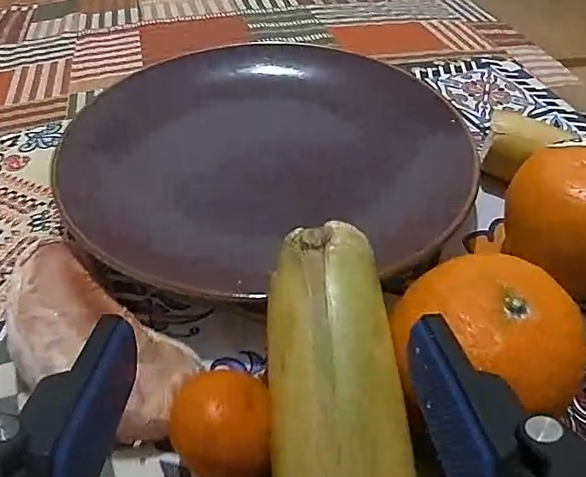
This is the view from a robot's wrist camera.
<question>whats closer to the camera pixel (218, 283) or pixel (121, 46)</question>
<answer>pixel (218, 283)</answer>
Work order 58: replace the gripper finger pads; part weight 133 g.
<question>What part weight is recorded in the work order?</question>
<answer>The recorded part weight is 133 g.</answer>
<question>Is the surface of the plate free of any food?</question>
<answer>Yes, it is.</answer>
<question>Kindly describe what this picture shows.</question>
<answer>The picture shows a dark round plate on a patterned cloth, with orange fruits, a long yellow-green item and a pinkish curved item around it, and two dark gripper fingers in the foreground.</answer>
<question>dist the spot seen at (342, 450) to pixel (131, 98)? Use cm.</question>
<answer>~22.2 cm</answer>
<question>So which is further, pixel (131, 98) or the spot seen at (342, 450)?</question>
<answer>pixel (131, 98)</answer>
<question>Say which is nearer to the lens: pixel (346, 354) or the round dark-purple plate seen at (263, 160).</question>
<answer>pixel (346, 354)</answer>
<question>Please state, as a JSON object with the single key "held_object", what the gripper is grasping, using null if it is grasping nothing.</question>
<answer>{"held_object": null}</answer>
